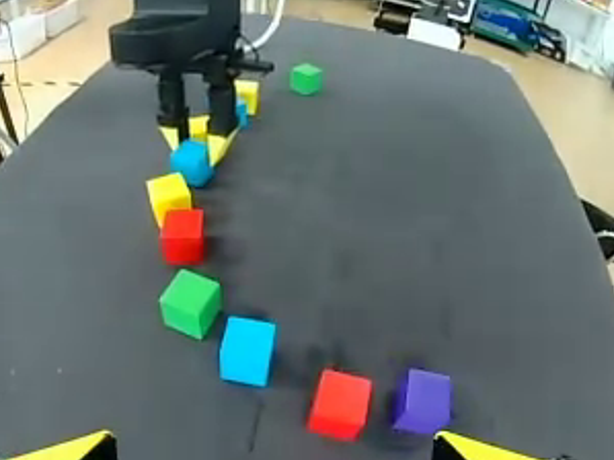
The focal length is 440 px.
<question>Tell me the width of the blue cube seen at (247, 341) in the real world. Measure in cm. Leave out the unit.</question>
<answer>2.9</answer>
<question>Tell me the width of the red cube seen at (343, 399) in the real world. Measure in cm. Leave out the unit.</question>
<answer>3.2</answer>
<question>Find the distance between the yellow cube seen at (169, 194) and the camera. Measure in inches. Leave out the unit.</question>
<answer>13.2</answer>
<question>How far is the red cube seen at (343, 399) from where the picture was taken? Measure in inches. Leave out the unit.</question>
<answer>9.4</answer>
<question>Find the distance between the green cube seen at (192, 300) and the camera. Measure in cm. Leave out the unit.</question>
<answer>27.3</answer>
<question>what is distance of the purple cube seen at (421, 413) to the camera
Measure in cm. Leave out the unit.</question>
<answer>24.0</answer>
